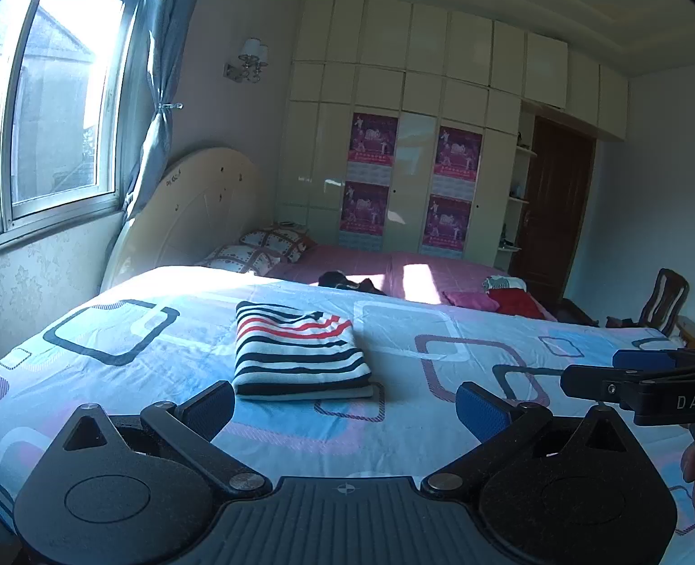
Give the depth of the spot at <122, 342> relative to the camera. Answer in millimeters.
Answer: 611 millimeters
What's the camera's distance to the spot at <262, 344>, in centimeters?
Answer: 61.7 centimeters
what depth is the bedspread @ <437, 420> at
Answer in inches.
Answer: 21.4 inches
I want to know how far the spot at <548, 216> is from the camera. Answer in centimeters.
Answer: 330.1 centimeters
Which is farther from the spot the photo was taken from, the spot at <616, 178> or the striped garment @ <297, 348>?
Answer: the spot at <616, 178>
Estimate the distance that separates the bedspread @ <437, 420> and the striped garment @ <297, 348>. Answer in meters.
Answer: 0.294 meters
